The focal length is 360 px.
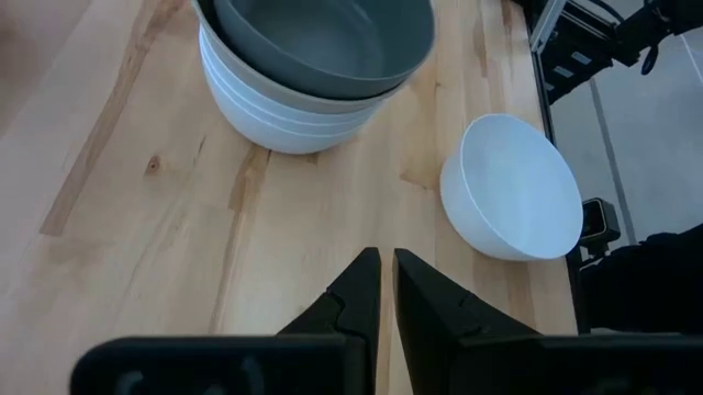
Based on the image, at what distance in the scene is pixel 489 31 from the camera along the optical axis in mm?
546

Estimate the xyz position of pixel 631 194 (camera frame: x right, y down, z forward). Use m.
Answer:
(1.611, -0.037, 2.051)

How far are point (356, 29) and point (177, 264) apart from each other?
23.4 centimetres

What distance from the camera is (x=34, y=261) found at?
0.730 feet

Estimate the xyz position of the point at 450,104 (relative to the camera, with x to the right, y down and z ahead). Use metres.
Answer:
(0.120, -0.120, 0.443)

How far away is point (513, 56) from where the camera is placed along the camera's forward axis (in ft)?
1.797

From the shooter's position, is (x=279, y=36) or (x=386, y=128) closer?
(x=279, y=36)

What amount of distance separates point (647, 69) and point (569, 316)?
23.68 inches

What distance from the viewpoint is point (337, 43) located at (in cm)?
29.7

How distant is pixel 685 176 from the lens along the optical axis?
7.807 feet

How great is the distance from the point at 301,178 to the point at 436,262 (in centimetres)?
15.3

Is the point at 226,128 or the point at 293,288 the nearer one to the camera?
the point at 293,288

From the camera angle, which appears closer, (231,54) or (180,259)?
(231,54)

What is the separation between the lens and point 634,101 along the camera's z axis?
250.3 cm

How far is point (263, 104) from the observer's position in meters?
0.235

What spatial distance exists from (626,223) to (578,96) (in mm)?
843

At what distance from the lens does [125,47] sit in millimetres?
299

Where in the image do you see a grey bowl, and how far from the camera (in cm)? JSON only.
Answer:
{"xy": [319, 44], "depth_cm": 29.3}
